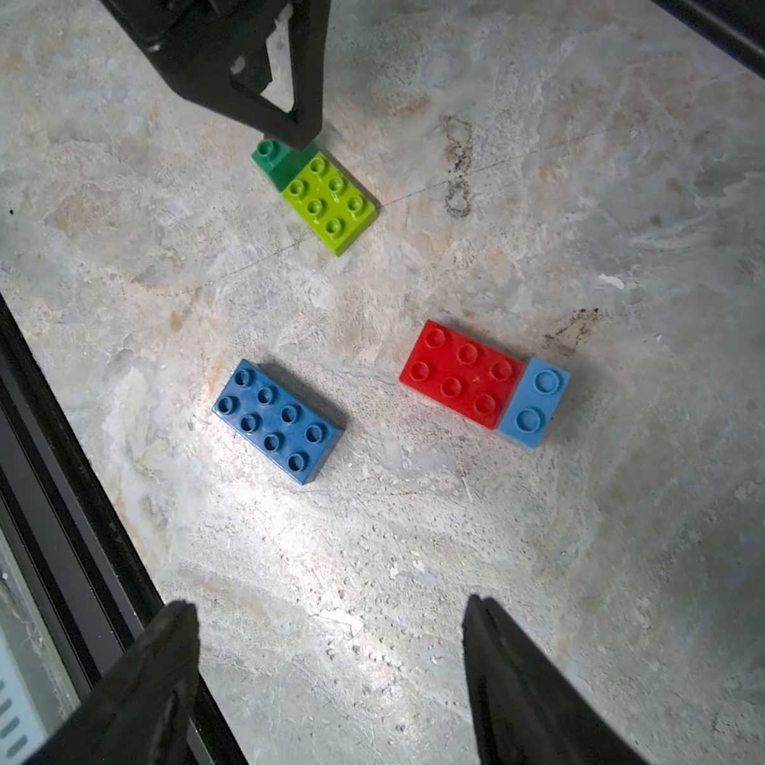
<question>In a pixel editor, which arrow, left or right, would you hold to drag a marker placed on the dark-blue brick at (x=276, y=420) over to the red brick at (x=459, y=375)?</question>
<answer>right</answer>
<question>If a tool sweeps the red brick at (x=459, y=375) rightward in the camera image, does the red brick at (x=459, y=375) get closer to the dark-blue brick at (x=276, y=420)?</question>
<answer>no</answer>
